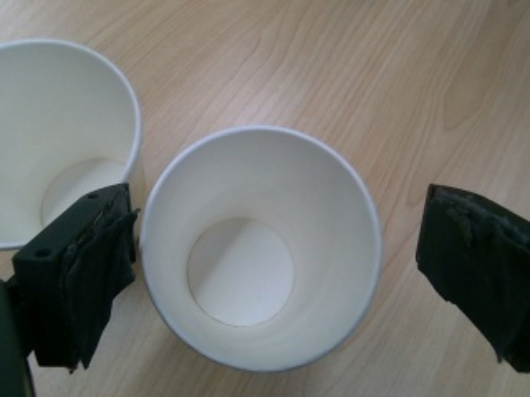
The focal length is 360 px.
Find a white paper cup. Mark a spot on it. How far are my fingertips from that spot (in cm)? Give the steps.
Where the fingertips would meet: pixel (270, 222), depth ≈ 11.4 cm
White paper cup: pixel (277, 202), depth ≈ 14.5 cm
Ahead = object depth − fingertip depth = 14.5 − 11.4 = 3.1 cm
Right of the fingertips ≈ 0.5 cm
Down from the fingertips ≈ -0.6 cm
Straight-line distance = √(ahead² + right² + down²) = √(3.1² + 0.5² + (-0.6)²) = 3.2 cm
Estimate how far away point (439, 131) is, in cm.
21.6
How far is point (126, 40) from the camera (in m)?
0.221
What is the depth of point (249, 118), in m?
0.209
